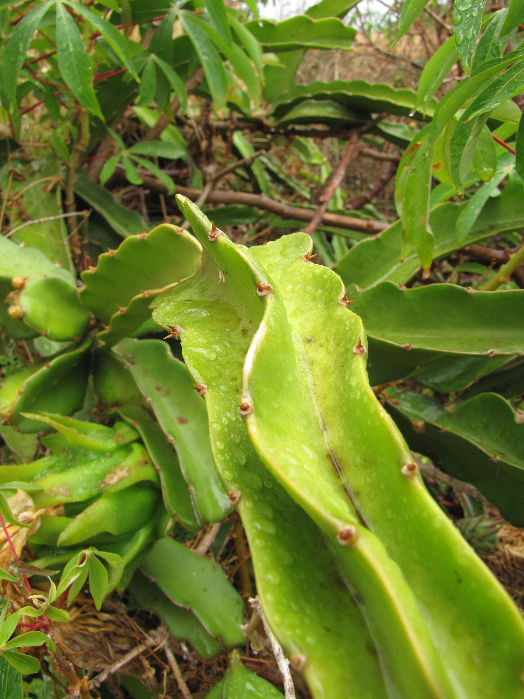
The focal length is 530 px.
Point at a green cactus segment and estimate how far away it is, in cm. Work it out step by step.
Pixel: (178, 419)
Opposite edges: (142, 340), (223, 517)
Apparent size = sqrt((223 - 142)^2 + (517 - 340)^2) = 195 px
Physical size: about 16.1 cm
Depth = focal length * physical size / apparent size = 530 * 16.1 / 195 = 43.8 cm
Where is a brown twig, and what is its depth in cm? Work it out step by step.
Pixel: (265, 205)
Opposite edges: (119, 175), (389, 226)
Apparent size = sqrt((389 - 119)^2 + (226 - 175)^2) = 275 px
Physical size: about 34.4 cm
Depth = focal length * physical size / apparent size = 530 * 34.4 / 275 = 66.3 cm
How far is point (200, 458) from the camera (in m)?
0.41
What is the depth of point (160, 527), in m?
0.40
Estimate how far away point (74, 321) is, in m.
0.46
